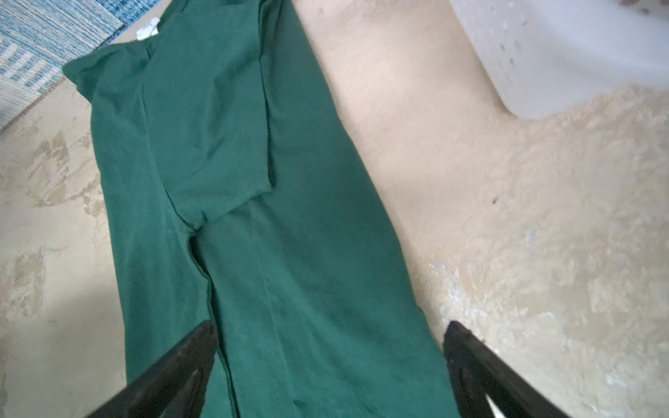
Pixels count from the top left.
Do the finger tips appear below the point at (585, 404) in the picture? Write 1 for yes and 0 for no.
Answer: 0.
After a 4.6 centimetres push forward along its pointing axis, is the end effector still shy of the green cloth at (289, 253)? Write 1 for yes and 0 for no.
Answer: 1
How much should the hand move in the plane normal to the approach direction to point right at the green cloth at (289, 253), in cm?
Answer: Go 3.1 centimetres to the left and 2.9 centimetres down.
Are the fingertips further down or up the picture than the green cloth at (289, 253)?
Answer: The fingertips are further down in the picture.
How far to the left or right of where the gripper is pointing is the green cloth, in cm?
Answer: I'd say 3.1 centimetres to the left.
